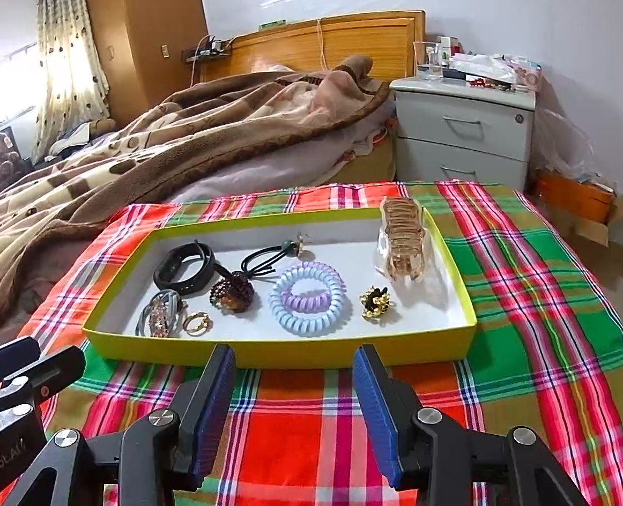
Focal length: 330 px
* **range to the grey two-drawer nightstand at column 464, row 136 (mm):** 761
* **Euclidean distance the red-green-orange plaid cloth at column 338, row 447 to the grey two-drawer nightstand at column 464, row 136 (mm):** 826
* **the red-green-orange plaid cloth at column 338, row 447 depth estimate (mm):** 154
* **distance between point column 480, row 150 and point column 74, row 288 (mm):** 890
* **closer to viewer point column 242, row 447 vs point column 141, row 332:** point column 242, row 447
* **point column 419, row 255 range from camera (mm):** 222
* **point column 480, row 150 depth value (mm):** 752
